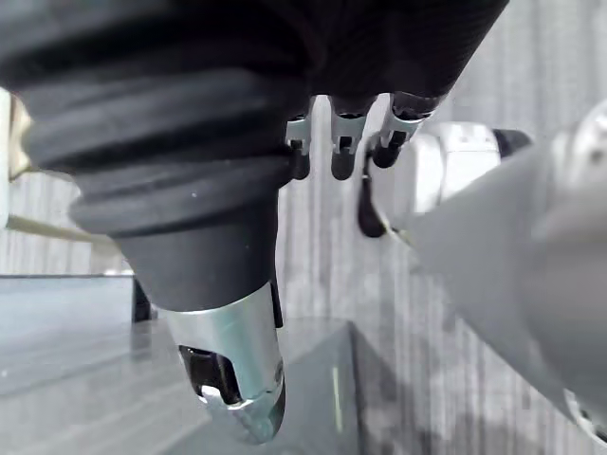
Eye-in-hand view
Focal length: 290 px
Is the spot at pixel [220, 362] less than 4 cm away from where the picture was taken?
no
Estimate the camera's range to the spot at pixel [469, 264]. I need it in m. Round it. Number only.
0.15
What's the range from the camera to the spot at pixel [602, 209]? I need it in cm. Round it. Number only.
9
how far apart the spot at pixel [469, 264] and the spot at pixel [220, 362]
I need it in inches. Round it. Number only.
5
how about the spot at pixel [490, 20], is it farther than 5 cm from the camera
yes
